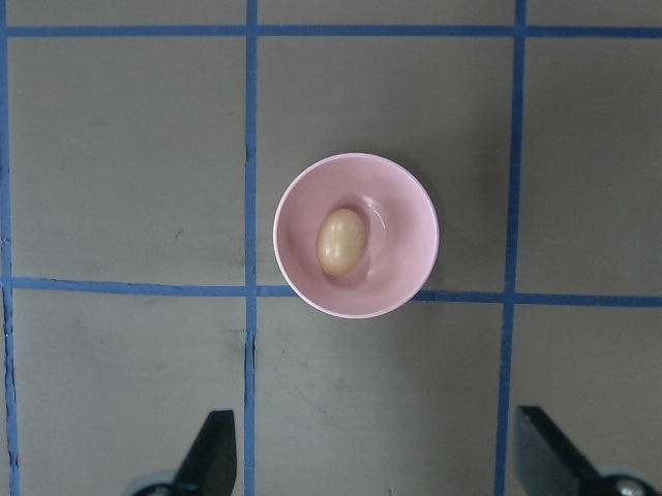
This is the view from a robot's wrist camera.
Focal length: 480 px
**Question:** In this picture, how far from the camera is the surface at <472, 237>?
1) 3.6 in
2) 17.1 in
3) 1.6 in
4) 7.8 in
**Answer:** 2) 17.1 in

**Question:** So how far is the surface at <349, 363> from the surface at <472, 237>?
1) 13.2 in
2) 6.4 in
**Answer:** 2) 6.4 in

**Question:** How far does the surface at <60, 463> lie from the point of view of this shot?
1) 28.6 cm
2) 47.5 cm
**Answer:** 2) 47.5 cm

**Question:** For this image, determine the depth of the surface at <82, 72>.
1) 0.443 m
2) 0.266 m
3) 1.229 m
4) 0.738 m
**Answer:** 1) 0.443 m

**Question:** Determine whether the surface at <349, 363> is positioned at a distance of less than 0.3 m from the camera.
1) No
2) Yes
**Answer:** 1) No

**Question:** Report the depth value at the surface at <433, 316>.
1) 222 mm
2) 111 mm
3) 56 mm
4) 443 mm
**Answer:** 4) 443 mm

